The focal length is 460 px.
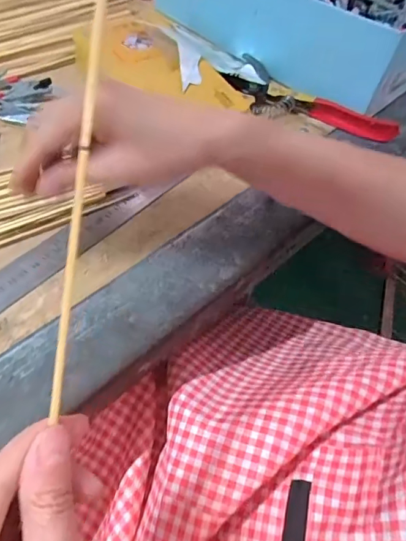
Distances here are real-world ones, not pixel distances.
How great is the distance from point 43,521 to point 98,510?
8.08 inches

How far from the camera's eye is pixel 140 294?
1.062 feet

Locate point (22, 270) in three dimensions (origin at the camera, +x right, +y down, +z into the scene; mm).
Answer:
(-130, -1, 320)

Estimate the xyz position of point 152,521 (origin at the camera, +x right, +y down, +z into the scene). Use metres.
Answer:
(-0.034, 0.155, 0.312)

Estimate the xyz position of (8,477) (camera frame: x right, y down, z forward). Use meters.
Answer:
(-0.072, 0.075, 0.174)

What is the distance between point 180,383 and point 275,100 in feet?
0.93

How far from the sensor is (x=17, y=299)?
31.1cm

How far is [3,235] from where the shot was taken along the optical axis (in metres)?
0.33

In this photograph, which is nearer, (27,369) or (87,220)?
(27,369)

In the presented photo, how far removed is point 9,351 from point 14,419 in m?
0.04

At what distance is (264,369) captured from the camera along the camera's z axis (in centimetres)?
39.1

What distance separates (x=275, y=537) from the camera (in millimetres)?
307

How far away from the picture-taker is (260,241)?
0.37 m

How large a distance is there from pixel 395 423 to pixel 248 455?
0.10 metres

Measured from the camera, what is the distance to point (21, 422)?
270 mm

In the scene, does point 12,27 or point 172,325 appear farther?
point 12,27

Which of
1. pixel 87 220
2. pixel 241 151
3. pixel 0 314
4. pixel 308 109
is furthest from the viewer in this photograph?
pixel 308 109

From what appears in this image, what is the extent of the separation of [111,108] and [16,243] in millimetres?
145

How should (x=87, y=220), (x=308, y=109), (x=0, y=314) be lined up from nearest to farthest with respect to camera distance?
(x=0, y=314)
(x=87, y=220)
(x=308, y=109)

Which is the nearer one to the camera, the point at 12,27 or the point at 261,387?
the point at 261,387

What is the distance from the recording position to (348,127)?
0.45 meters

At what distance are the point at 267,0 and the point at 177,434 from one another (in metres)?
0.39

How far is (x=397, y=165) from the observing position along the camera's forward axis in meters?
0.33
